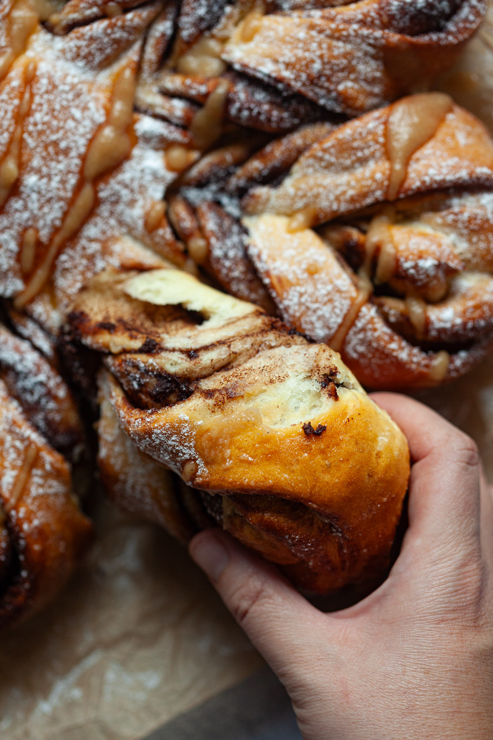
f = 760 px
### Is the braided bread at pixel (247,423) nearer than 20 centimeters to the camera or not? Answer in JSON.
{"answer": false}

### Is point (340,197) nearer than 10 centimeters to the camera or not? Answer in JSON.
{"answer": false}

### Is point (278,363) nearer than 60 centimeters to the camera or not? Answer in JSON.
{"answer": true}

### Is point (17,201) nearer than 20 centimeters to the camera or not? Answer in JSON.
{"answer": false}

### Is point (82,377) nearer than 40 centimeters to the camera or not? Answer in JSON.
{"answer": true}

### Quick check: how far is point (17,201) from the braided bread at pixel (247,423)? In cm, please. No need to be exact. Answer in JSON.
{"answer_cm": 14}

### how far is point (278,363) from point (82,377) in real life
In cm, please. No need to be exact. Answer in JSON.
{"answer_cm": 10}

